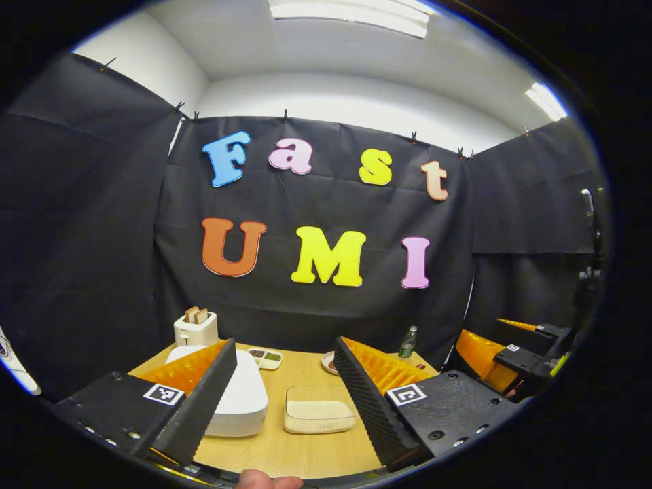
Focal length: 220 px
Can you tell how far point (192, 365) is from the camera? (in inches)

3.5 inches.

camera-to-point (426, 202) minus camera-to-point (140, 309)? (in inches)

13.1 inches.

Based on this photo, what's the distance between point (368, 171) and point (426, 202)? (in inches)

13.5 inches.

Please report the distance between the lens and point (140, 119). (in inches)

20.8 inches.

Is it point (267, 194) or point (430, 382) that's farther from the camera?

Point (267, 194).

